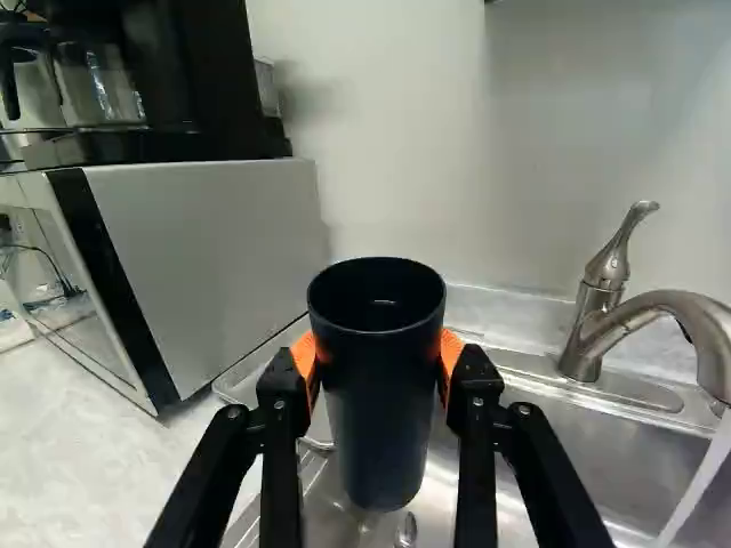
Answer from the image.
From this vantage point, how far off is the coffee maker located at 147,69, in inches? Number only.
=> 13.5
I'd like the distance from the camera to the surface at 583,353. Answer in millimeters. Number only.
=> 374
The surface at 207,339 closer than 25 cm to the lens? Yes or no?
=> no
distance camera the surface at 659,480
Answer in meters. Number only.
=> 0.358
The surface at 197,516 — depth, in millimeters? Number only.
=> 84
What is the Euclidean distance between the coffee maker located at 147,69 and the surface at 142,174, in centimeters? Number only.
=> 17.9
